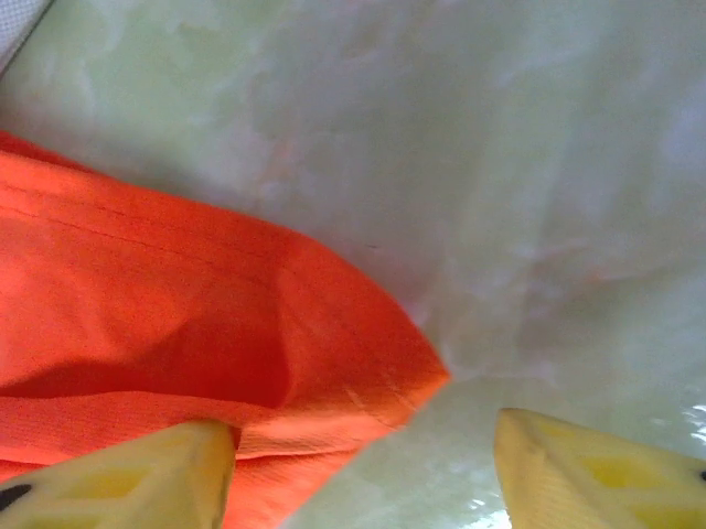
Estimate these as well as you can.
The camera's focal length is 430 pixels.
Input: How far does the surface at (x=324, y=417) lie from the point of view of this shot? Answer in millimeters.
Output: Maybe 93 mm.
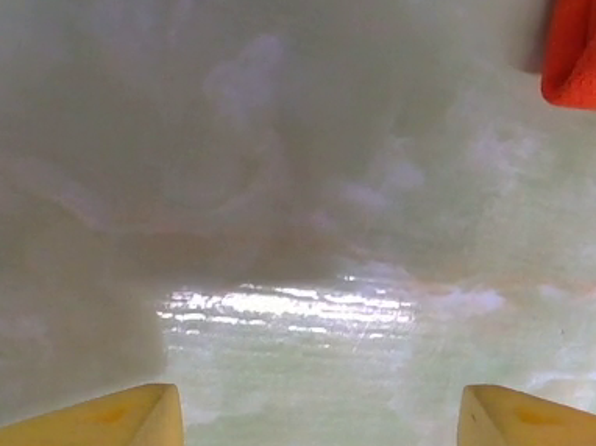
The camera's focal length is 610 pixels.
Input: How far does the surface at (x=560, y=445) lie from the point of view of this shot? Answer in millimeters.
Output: Maybe 72 mm.
